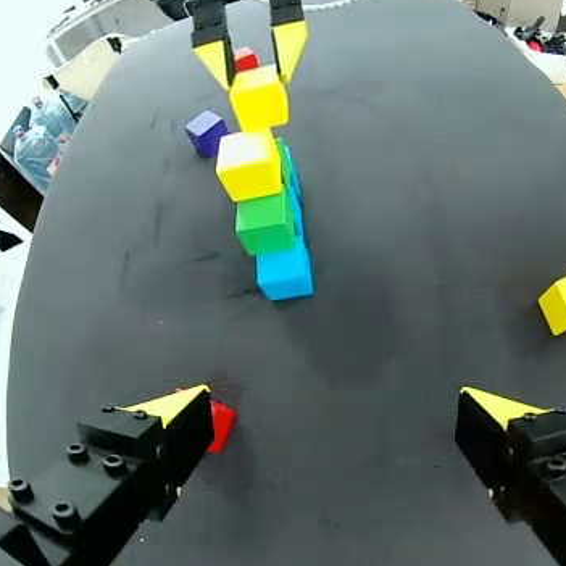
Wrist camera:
Before the grasp: does the green cube at (265, 228) fit within a 6 cm grip aperture? Answer yes or no.
Answer: Yes
In terms of distance to the camera, which is greater: the small purple cube at (208, 128) or the end yellow cube at (258, 95)?
Answer: small purple cube
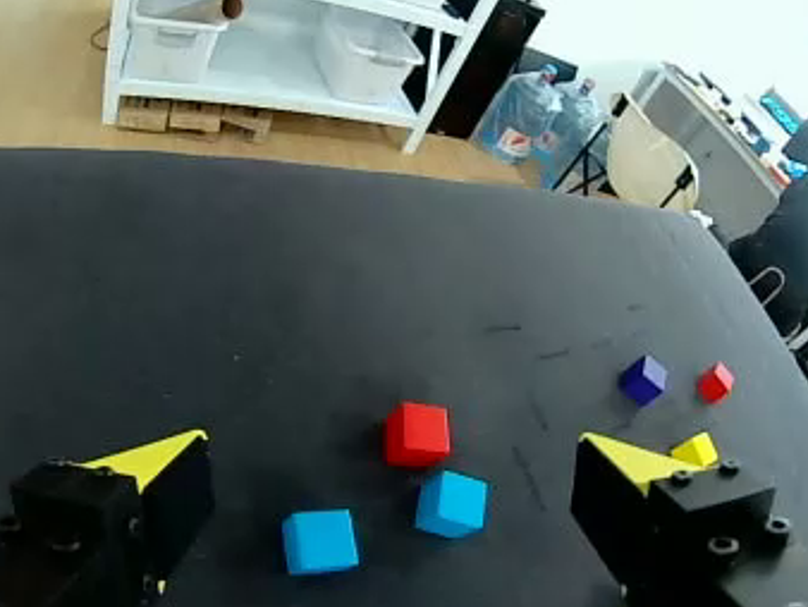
Before the grasp: does the red cube at (419, 443) fit within a 9 cm grip aperture? Answer yes or no.
Answer: Yes
In terms of distance to the camera, which is greater: the small purple cube at (641, 378) or the red cube at (419, 443)?
Answer: small purple cube
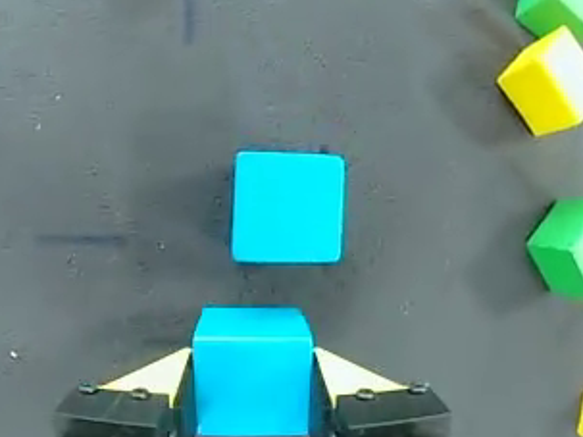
Before the grasp: does the blue cube at (285, 193) fit within a 5 cm grip aperture? Answer yes or no.
Answer: Yes
